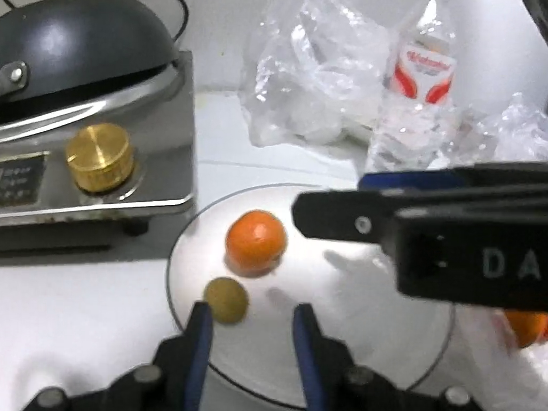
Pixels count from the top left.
direction to move the big orange at [256, 242] to reach the white plate at [395, 333], left or right: right
Relative to the big orange at [256, 242], the plastic bag at [315, 56] in camera depth is farther.
The vertical direction in the picture that takes the plastic bag at [315, 56] to the big orange at [256, 242] is down.
versus the white plate at [395, 333], the plastic bag at [315, 56] in camera depth: farther
Vertical direction of the white plate at [395, 333] from the plastic bag at [315, 56] in the frame: down
